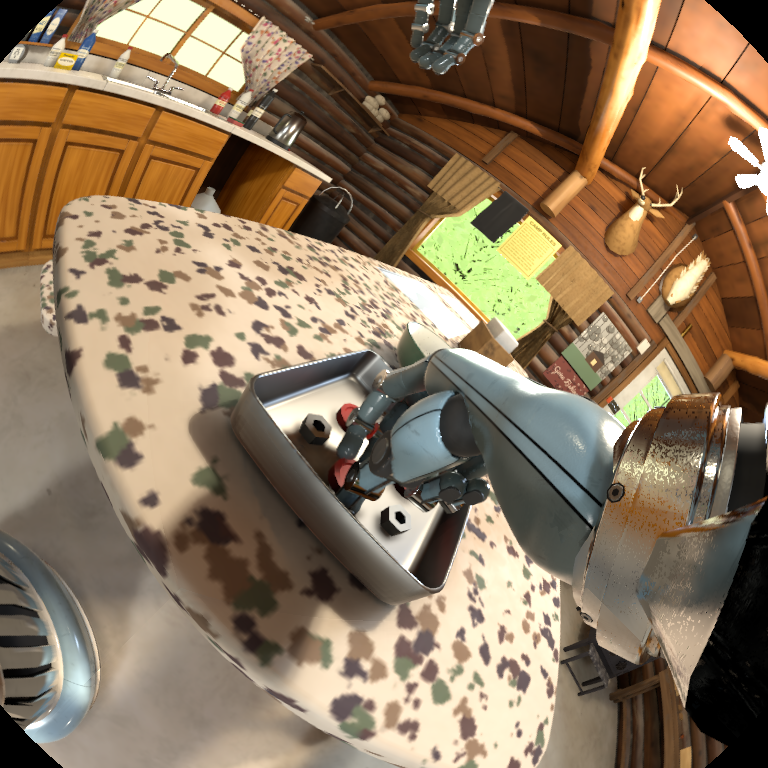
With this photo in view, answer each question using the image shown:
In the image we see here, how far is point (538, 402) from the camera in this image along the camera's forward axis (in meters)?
0.07

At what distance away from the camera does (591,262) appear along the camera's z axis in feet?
6.66

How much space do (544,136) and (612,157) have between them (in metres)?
0.64

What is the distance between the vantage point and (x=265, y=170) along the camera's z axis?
1.58 meters

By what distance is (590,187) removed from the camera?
6.052ft

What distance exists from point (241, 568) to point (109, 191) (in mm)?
1650

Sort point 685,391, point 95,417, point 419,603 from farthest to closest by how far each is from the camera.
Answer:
point 685,391, point 419,603, point 95,417

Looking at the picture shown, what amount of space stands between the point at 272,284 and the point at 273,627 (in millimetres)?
351

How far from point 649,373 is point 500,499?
3.00 m

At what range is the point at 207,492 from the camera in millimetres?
137

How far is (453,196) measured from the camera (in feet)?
7.50

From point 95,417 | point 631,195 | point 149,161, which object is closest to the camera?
point 95,417

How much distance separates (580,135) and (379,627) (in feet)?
9.98

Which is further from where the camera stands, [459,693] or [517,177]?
[517,177]

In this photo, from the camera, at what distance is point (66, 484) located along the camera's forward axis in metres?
0.49

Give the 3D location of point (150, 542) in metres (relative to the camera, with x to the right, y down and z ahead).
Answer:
(-0.110, 0.075, 0.098)

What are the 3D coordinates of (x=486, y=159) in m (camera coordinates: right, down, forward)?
(0.947, -2.075, 2.135)

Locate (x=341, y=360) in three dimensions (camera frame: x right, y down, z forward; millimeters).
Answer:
(-37, -21, 262)

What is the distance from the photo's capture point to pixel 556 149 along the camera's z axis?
187.2 centimetres

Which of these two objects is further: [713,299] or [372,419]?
[713,299]

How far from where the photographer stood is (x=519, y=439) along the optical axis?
69 mm

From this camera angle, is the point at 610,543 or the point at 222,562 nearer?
the point at 610,543

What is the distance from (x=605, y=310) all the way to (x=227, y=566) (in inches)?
112.86
